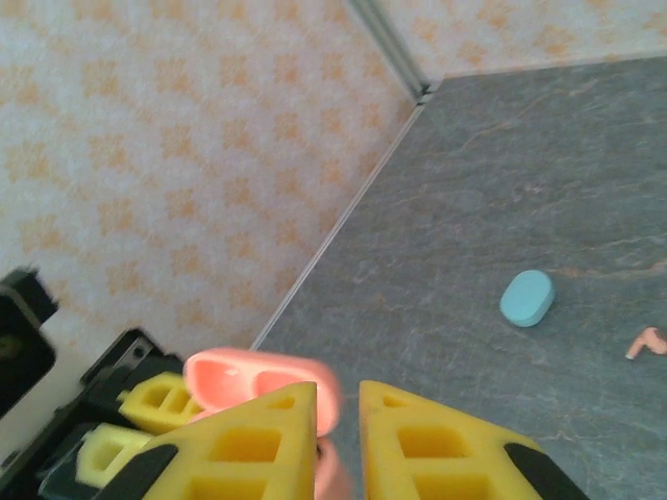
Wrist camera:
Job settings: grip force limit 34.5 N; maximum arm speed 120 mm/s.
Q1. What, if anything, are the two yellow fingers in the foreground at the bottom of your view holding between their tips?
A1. Nothing that can be seen

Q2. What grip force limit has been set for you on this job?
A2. 34.5 N

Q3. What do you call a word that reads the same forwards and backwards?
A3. A palindrome

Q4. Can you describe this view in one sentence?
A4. Yellow gripper fingers are seen over a dark grey, marble-patterned surface with a small blue rounded object, a small pink item at the right and an open pink case near another gripper on the left, in front of walls with an orange floral pattern.

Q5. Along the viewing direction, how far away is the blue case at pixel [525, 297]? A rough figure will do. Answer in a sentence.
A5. The camera is 41 cm from the blue case at pixel [525, 297].

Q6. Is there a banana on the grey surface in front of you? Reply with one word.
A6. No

